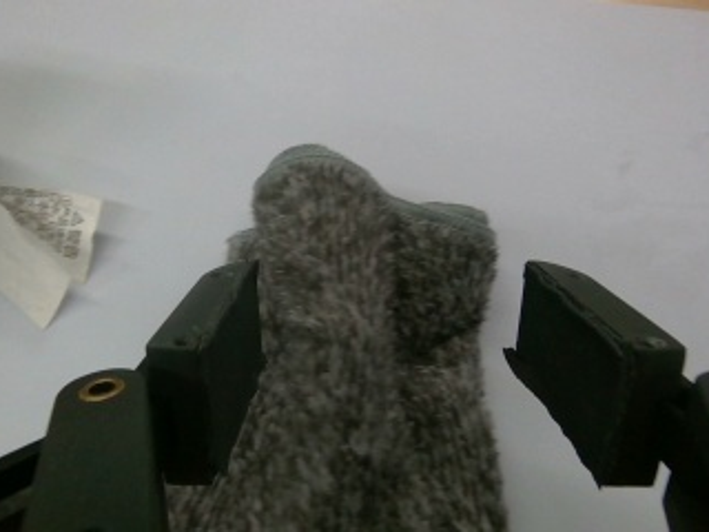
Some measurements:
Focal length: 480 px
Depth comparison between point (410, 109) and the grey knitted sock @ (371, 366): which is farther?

Point (410, 109).

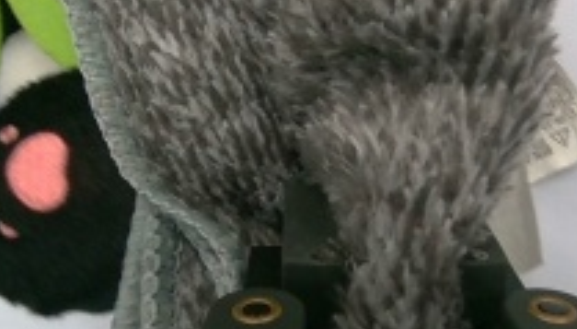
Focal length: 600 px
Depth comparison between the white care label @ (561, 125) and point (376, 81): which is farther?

The white care label @ (561, 125).

